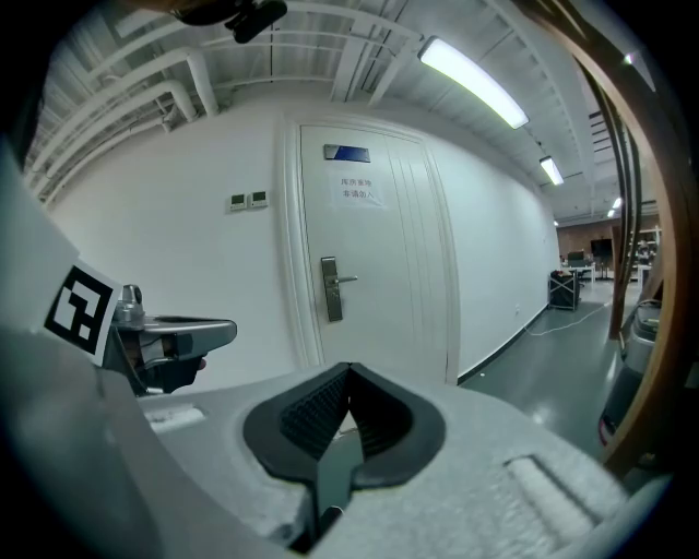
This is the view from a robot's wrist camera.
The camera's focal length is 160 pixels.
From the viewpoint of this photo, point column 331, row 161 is 81 centimetres away.
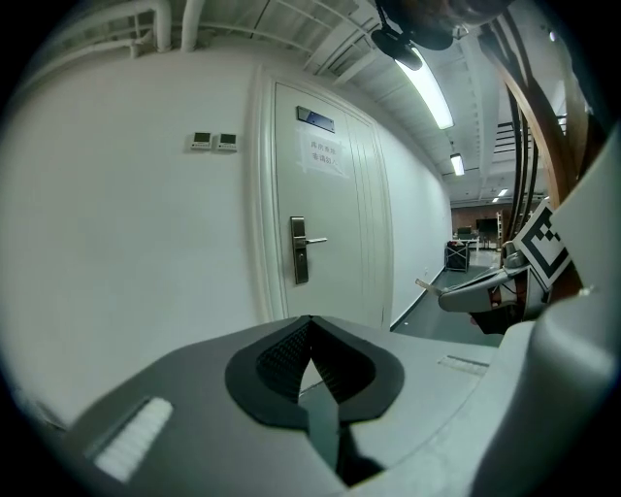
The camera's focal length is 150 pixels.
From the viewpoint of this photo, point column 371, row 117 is 103 centimetres away.
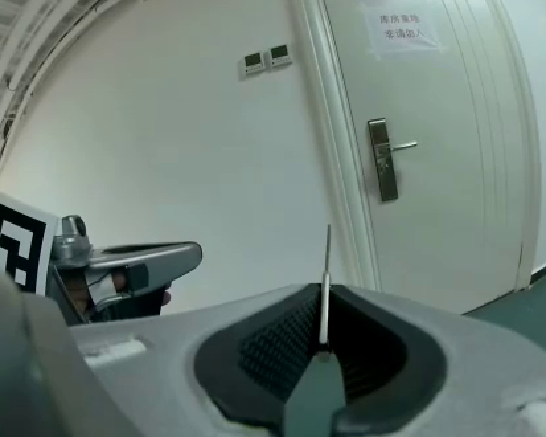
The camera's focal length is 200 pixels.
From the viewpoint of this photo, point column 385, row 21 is 47 centimetres away.
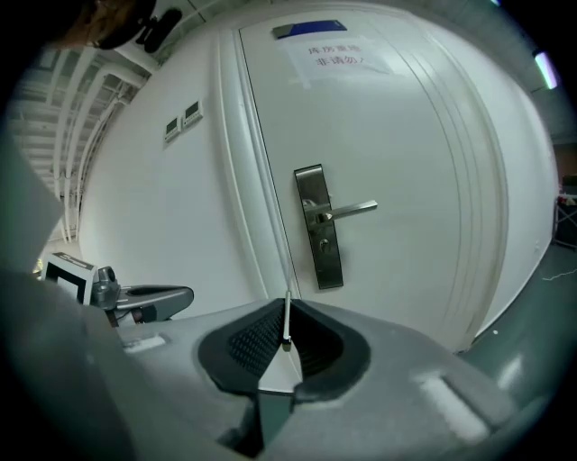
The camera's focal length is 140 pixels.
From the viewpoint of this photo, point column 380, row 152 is 28 centimetres away.
